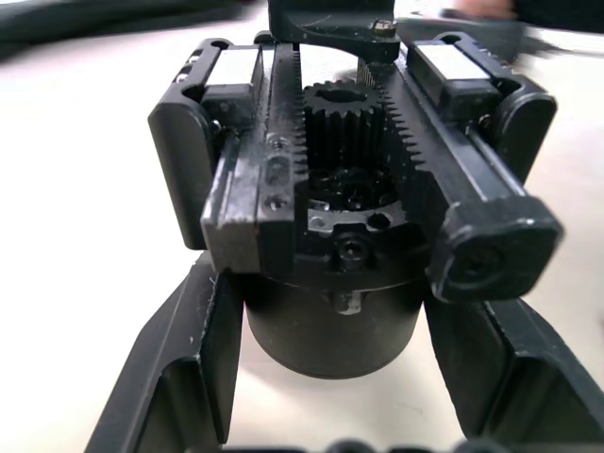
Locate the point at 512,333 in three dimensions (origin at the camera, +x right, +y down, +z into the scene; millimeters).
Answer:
(34, 18, 60)

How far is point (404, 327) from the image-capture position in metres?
0.085

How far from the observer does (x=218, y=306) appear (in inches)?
2.58

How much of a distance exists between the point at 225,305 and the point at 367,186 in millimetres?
35

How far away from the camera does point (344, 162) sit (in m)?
0.076

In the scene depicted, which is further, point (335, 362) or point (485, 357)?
point (335, 362)

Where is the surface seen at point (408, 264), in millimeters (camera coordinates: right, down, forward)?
(17, 7, 62)

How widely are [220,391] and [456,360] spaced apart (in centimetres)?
4.6

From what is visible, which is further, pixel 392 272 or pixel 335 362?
pixel 335 362

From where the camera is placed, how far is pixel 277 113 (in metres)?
0.065

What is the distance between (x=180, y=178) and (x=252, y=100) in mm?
18

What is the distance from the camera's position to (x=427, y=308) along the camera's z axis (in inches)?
3.38

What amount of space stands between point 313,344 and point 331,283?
2.7 centimetres

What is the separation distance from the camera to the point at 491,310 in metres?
0.064

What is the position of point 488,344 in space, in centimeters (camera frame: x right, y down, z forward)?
(3.2, 2.0, 6.3)

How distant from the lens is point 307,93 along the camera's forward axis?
0.076m

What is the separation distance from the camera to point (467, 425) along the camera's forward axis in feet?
0.233

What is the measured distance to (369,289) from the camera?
62 millimetres

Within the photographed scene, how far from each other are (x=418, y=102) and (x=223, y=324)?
0.175ft

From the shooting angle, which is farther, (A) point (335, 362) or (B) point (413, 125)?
(A) point (335, 362)
